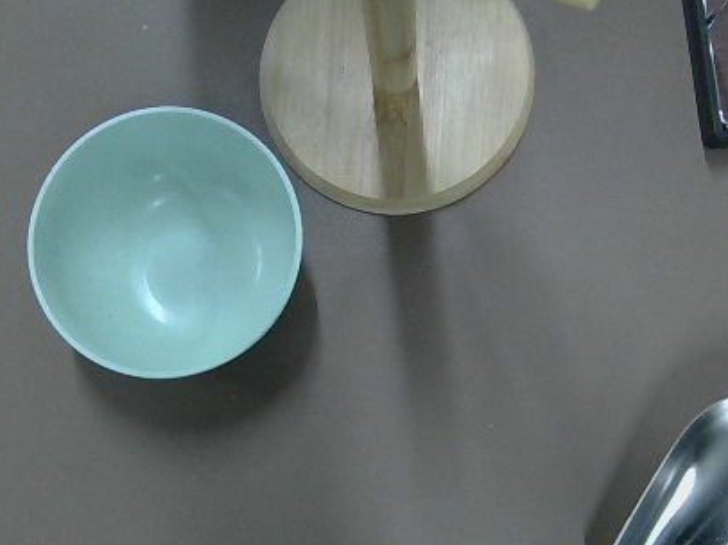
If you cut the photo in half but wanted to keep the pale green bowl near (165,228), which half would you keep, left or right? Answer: left
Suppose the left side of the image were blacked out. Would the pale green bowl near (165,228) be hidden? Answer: yes
